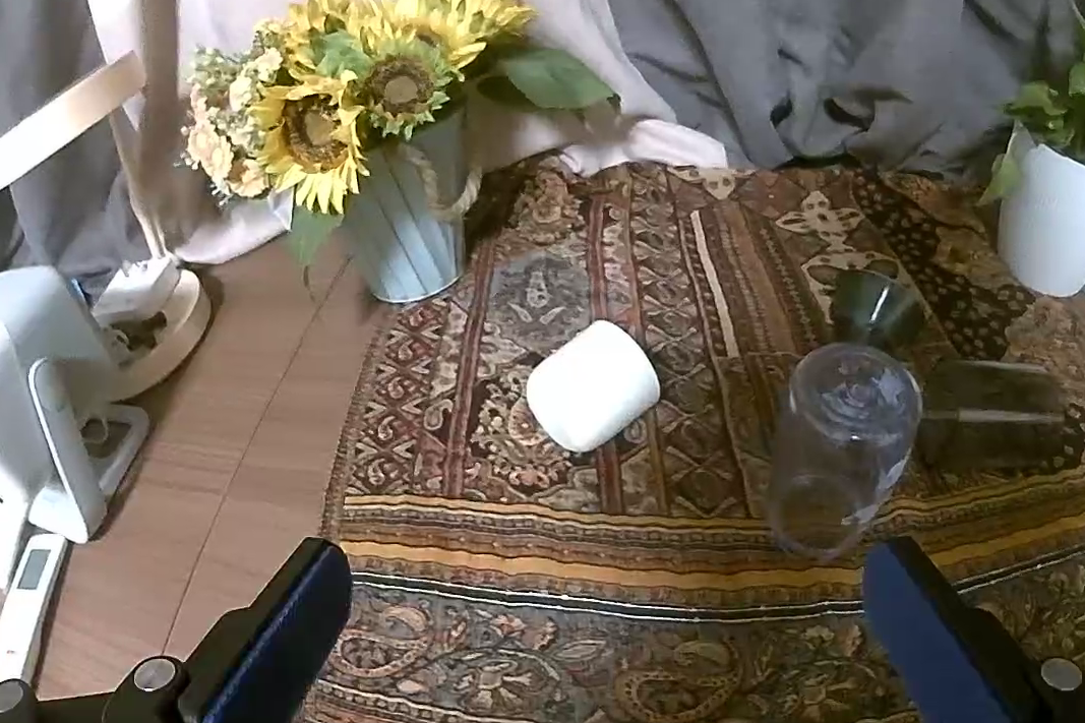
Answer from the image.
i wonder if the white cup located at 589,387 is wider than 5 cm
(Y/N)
Y

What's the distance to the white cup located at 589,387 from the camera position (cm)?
Around 37.9 cm

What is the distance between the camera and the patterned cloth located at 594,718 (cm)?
Around 28.4 cm

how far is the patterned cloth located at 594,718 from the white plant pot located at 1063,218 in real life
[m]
Around 0.530 m

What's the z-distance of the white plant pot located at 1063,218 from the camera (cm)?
Around 42.8 cm

